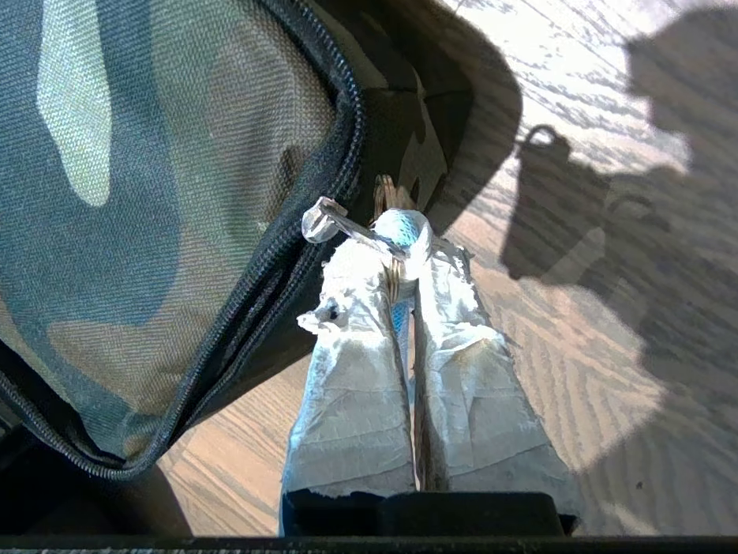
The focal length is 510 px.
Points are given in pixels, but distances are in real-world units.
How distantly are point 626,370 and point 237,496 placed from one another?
380 mm

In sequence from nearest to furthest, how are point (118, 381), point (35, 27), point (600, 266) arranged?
point (35, 27)
point (118, 381)
point (600, 266)

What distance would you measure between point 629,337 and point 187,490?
453mm

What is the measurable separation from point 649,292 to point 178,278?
10.16 inches

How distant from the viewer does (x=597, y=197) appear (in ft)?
0.943

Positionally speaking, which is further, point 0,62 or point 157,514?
point 157,514

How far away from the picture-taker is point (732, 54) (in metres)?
0.242

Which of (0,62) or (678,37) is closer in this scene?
(0,62)

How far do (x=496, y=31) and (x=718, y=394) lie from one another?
24.5 centimetres

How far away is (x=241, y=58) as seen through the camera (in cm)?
13.7

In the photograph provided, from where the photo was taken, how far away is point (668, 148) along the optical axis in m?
0.266

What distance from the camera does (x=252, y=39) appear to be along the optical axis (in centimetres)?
13.4

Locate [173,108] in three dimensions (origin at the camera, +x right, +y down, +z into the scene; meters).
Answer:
(-0.058, -0.050, 0.148)

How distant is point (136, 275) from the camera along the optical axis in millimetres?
181

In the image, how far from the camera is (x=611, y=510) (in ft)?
1.158

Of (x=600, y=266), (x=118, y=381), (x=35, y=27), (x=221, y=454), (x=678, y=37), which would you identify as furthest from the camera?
(x=221, y=454)

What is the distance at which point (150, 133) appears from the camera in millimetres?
154

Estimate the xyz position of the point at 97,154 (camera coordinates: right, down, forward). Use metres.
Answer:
(-0.090, -0.040, 0.165)

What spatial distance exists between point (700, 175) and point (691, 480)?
19.5cm

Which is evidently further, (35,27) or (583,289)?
(583,289)

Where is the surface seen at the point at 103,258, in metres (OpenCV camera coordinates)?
(-0.097, -0.007, 0.182)

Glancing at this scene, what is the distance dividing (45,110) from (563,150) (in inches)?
9.73

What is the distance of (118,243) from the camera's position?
7.00 inches
